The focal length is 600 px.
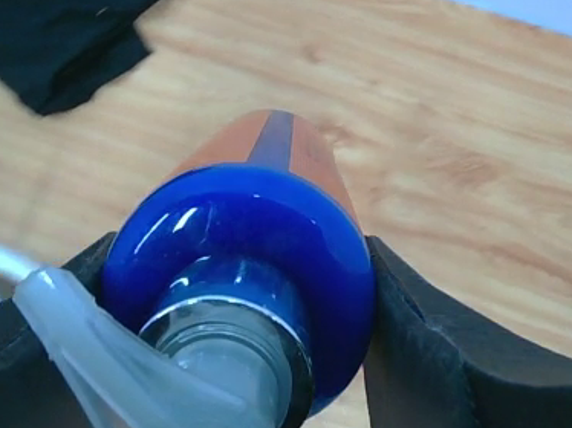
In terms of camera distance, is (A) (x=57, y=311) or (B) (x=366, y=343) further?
(B) (x=366, y=343)

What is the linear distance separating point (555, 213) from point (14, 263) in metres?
0.395

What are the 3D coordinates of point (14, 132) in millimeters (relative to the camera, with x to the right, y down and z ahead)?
(-222, -67, 475)

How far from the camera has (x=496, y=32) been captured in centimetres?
49.5

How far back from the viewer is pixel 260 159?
0.388 ft

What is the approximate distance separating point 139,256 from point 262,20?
1.384ft

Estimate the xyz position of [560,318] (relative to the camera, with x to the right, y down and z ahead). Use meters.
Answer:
(0.206, 0.078, 0.458)

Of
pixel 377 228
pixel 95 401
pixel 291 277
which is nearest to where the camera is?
pixel 95 401

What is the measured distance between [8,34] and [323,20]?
0.833ft

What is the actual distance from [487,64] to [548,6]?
0.209ft

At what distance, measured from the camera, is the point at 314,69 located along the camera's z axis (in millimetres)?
488

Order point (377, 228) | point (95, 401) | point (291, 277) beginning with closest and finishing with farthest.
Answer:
1. point (95, 401)
2. point (291, 277)
3. point (377, 228)

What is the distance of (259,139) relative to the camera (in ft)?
0.466

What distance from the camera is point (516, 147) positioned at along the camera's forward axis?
479mm

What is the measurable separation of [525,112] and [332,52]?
0.164 m

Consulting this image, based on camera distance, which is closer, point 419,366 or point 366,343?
point 419,366

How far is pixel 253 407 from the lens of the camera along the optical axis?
0.263 feet

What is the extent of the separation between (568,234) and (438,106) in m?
0.142

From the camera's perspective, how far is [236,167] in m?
0.109

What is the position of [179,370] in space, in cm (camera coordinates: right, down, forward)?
(-1.4, 2.1, 7.9)

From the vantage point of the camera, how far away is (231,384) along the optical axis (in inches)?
3.24

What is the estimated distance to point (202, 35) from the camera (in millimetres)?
491

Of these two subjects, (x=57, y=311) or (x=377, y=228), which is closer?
(x=57, y=311)
